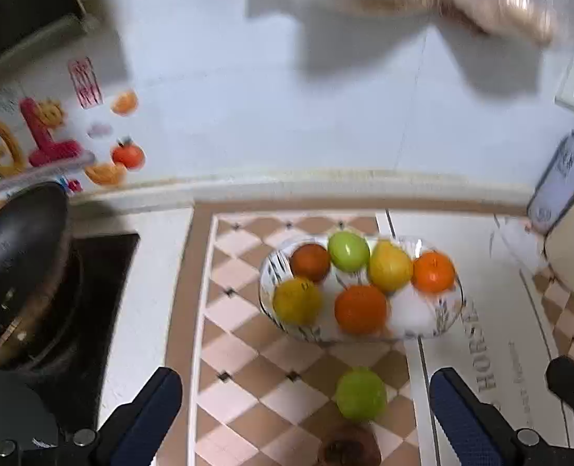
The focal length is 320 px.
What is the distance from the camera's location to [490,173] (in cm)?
51.7

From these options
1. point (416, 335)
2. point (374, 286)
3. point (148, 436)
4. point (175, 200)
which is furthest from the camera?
point (175, 200)

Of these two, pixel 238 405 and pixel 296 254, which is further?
pixel 296 254

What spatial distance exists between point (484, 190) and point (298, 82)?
40.7cm

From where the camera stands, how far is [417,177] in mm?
532

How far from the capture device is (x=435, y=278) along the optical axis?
38.5 centimetres

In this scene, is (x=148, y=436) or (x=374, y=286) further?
(x=374, y=286)

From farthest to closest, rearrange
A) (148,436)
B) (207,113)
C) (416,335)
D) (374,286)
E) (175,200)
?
(175,200)
(207,113)
(374,286)
(416,335)
(148,436)

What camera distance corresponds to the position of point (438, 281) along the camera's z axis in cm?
38.4

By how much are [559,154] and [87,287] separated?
87.6cm

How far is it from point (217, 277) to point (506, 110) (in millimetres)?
537

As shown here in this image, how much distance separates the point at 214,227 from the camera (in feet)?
1.71

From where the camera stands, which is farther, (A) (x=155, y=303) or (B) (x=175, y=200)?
(B) (x=175, y=200)

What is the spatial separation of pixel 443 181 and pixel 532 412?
0.41m

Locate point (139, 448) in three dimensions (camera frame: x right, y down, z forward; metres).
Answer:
(-0.044, 0.060, 0.070)

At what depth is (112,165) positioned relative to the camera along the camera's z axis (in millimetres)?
497

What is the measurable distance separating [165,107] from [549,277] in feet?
2.31

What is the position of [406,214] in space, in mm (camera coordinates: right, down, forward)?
(206, -37, 532)

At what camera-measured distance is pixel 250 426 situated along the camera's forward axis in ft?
1.04

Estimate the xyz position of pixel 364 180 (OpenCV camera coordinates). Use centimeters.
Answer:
(13.2, -9.1, 53.2)

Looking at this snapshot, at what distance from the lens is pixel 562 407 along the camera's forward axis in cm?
28.2

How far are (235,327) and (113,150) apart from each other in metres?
0.36

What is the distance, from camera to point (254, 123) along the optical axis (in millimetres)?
461
